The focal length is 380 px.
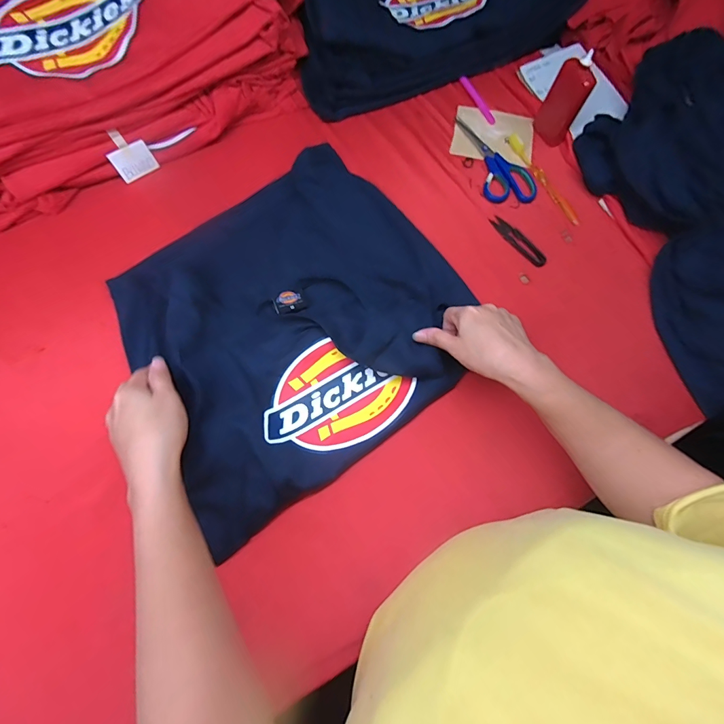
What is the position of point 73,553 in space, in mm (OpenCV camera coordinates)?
(-324, 215, 429)

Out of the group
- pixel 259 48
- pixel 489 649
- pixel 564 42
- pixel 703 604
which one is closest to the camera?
pixel 703 604

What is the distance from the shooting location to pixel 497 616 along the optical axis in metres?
0.233

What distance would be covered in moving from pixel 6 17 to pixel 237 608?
0.748 m

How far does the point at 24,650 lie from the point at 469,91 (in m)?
0.945

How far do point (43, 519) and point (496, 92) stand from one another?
89.0cm

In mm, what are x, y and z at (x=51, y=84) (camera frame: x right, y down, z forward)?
(-387, -346, 477)

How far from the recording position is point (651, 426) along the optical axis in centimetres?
46.8

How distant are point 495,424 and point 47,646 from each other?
526mm

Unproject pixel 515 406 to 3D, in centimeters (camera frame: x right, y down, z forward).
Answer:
(17.2, 5.0, 43.0)

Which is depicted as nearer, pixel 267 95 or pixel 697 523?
pixel 697 523

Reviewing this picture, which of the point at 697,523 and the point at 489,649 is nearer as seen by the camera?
the point at 489,649

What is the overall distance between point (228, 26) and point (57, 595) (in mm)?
711

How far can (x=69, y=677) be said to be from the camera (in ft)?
1.249

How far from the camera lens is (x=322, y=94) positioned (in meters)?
0.582

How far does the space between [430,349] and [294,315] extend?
6.95 inches

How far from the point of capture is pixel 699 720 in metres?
0.148

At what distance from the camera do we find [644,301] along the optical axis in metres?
0.511

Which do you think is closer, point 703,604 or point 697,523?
point 703,604

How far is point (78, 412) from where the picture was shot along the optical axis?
0.481 metres

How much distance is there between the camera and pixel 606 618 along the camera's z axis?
0.647ft

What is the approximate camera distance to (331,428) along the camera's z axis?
0.446 m

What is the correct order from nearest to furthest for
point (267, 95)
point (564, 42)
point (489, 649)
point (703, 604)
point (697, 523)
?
1. point (703, 604)
2. point (489, 649)
3. point (697, 523)
4. point (267, 95)
5. point (564, 42)
